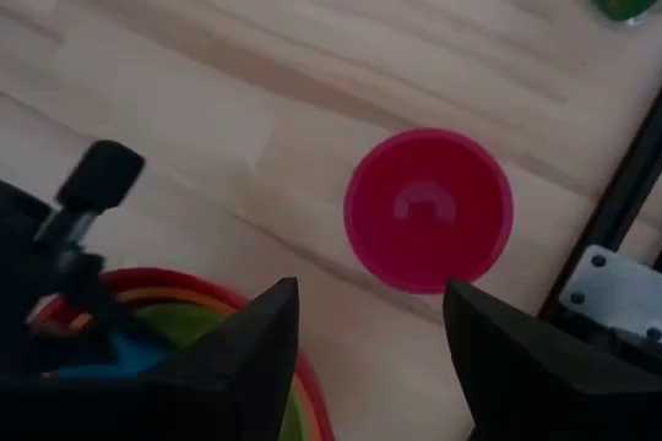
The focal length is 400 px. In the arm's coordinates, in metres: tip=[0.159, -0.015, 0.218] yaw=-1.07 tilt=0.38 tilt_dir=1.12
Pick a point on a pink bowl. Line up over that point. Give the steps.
Pink bowl: pixel (428, 208)
Spot straight below the gripper: (409, 233)
Error right in the image ~ 0.015 m
Error up in the image ~ 0.019 m
Image right, in the arm's axes = (cos(yaw), sin(yaw)) = (cos(-1.07), sin(-1.07)) = (0.480, -0.877)
Image up, in the arm's axes = (-sin(yaw), cos(yaw)) = (0.877, 0.480)
Move = error right * image right + error up * image up = 0.015 * (0.480, -0.877) + 0.019 * (0.877, 0.480) = (0.024, -0.004) m
Goal = tip + move = (0.159, -0.015) + (0.024, -0.004) = (0.183, -0.019) m
Length of the move = sqrt(0.024**2 + (-0.004)**2) = 0.024 m
Lined up before moving (within 0.02 m)? 0.024 >= 0.02, so no
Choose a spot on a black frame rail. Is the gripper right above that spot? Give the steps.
Black frame rail: pixel (646, 161)
Spot straight below the gripper: (409, 233)
Error right in the image ~ 0.166 m
Error up in the image ~ 0.054 m
Image right, in the arm's axes = (cos(yaw), sin(yaw)) = (cos(-1.07), sin(-1.07)) = (0.480, -0.877)
Image up, in the arm's axes = (-sin(yaw), cos(yaw)) = (0.877, 0.480)
Move = error right * image right + error up * image up = 0.166 * (0.480, -0.877) + 0.054 * (0.877, 0.480) = (0.127, -0.120) m
Goal = tip + move = (0.159, -0.015) + (0.127, -0.120) = (0.286, -0.135) m
Length of the move = sqrt(0.127**2 + (-0.120)**2) = 0.175 m
Lined up (within 0.02 m)? 0.175 >= 0.02, so no
